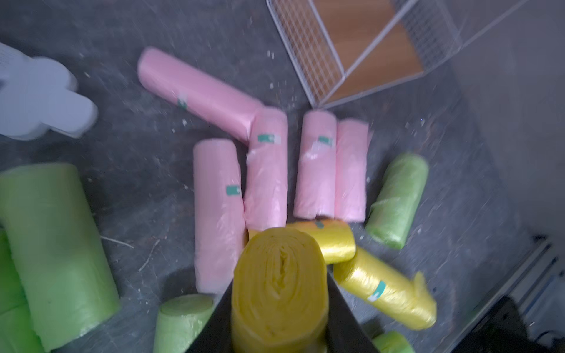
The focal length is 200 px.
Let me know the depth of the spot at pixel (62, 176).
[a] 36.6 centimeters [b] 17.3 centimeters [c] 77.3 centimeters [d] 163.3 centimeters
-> b
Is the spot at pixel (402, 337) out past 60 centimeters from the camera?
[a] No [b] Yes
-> a
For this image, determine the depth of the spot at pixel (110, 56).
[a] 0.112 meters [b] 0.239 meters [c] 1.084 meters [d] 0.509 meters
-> b
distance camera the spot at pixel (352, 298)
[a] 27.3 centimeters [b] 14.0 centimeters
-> a
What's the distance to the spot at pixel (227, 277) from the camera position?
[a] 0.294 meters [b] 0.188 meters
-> b
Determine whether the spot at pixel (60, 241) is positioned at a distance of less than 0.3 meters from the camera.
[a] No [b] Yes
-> b
